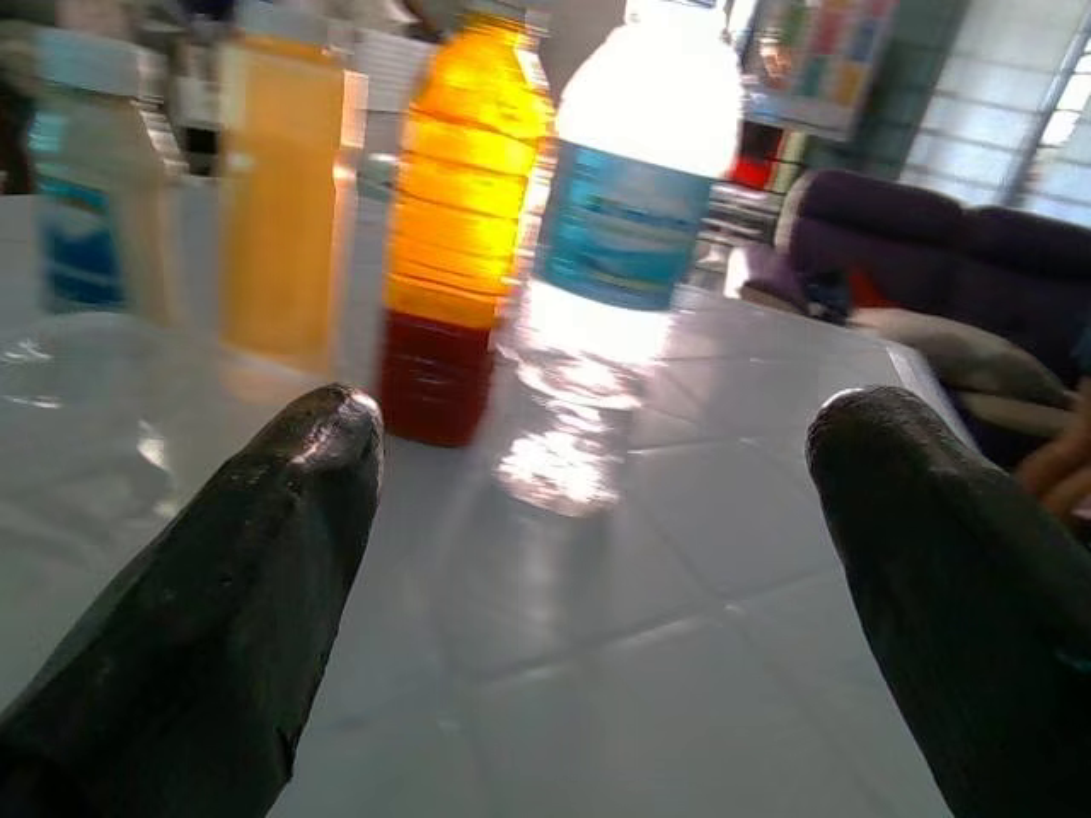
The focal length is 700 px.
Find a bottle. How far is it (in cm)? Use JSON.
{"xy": [479, 120], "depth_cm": 27.4}
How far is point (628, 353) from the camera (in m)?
0.273
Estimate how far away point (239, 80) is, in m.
0.281
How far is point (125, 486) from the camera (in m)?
0.243
